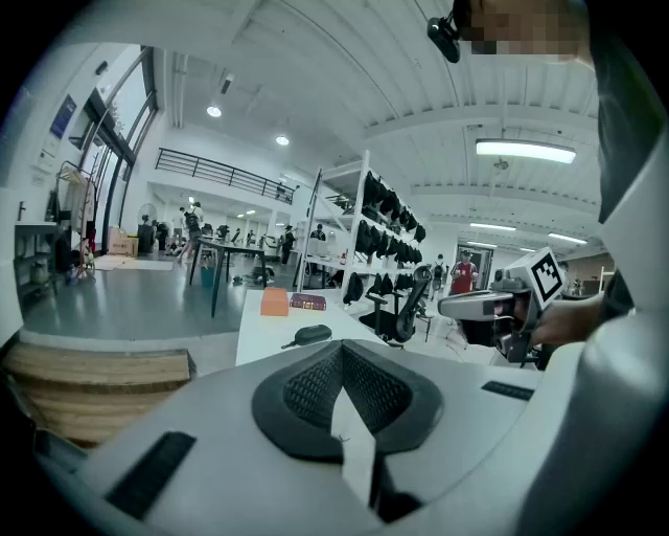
Report the depth value at pixel column 453, row 338. Report lengths in millimeters. Reply in plain English. From the viewpoint of this photo, pixel column 453, row 338 is 2282 millimeters away.
What's the z-distance of pixel column 246, row 194 from the camera (millimeters)? Reply in plain English. The distance between the lens and pixel column 246, row 194 is 5544 millimeters.
So how far away from us is pixel column 221, row 339 in this picture (millimeters)? Reply in plain English. The scene depth at pixel column 221, row 339 is 1141 millimeters.
From this vantage point, how far off is pixel column 283, row 318 (millimeters)? Reply in plain English. Pixel column 283, row 318 is at a depth of 767 millimeters.
Between pixel column 266, row 298 and pixel column 204, row 228, which is further from where the shot was taken? Reply in plain English. Comparing how far pixel column 204, row 228 and pixel column 266, row 298 are from the camera, the farther is pixel column 204, row 228.
